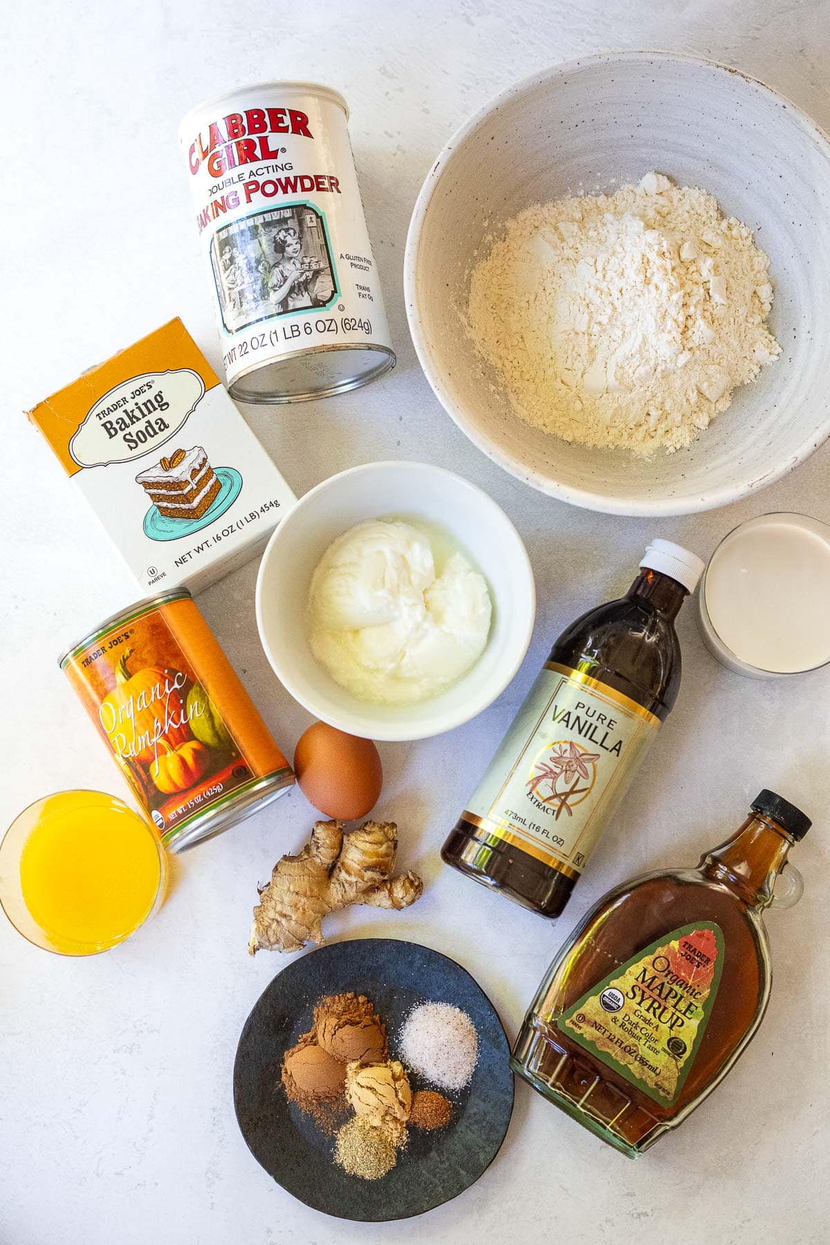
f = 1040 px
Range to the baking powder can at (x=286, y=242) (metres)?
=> I'd estimate 0.466 m.
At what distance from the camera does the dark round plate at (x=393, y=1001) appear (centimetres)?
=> Its depth is about 54.1 cm.
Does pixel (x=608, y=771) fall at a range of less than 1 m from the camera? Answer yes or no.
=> yes
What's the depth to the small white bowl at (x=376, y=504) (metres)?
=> Somewhere near 0.515 m.
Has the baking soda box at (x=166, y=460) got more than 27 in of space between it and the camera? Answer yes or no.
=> no
